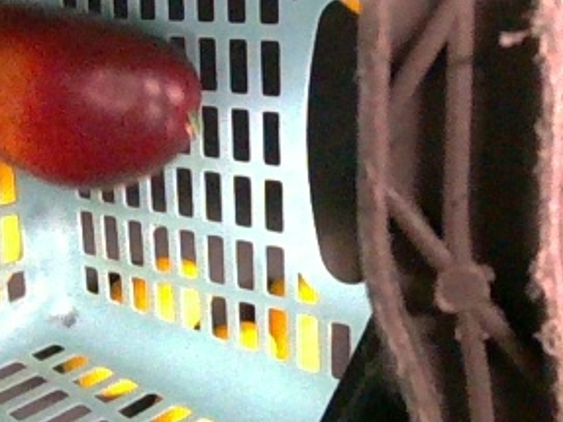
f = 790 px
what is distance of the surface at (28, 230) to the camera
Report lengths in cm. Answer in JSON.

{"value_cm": 36.8}

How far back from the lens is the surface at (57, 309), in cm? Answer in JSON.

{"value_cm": 38.2}

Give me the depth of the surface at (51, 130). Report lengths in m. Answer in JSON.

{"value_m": 0.281}

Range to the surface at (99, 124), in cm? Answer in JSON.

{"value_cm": 28.3}

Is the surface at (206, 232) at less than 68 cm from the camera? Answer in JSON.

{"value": true}

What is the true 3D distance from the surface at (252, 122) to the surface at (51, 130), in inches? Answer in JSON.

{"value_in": 2.8}

